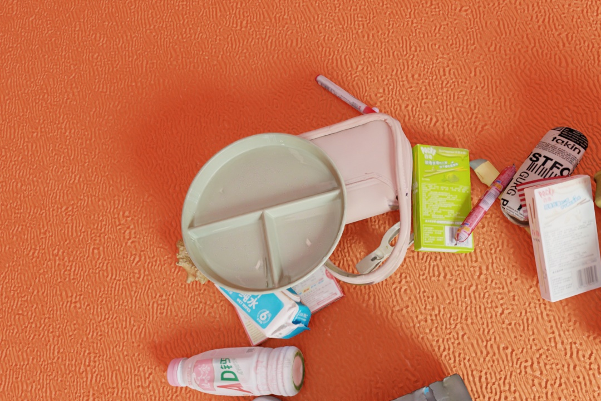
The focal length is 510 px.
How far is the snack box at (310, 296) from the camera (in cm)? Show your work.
Edges: (243, 327), (338, 283)
Real span parallel to the image plane ~ 15.8 cm
Span in pixels = sqrt((338 - 243)**2 + (327 - 283)**2) = 105 px
Distance from the camera = focal length * real span / span in pixels = 510 * 15.8 / 105 = 76.7 cm
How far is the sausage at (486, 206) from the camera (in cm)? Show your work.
Edges: (514, 165), (456, 241)
Real span parallel to the image plane ~ 13.7 cm
Span in pixels = sqrt((514 - 456)**2 + (241 - 165)**2) = 96 px
Distance from the camera = focal length * real span / span in pixels = 510 * 13.7 / 96 = 72.8 cm
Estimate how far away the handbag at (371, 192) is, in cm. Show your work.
Edges: (351, 118), (383, 280)
Real span parallel to the image plane ~ 23.8 cm
Span in pixels = sqrt((383 - 351)**2 + (280 - 118)**2) = 165 px
Distance from the camera = focal length * real span / span in pixels = 510 * 23.8 / 165 = 73.6 cm
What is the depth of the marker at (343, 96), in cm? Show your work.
Edges: (316, 77), (373, 112)
Real span parallel to the image plane ~ 10.9 cm
Span in pixels = sqrt((373 - 316)**2 + (112 - 77)**2) = 67 px
Distance from the camera = focal length * real span / span in pixels = 510 * 10.9 / 67 = 83.0 cm
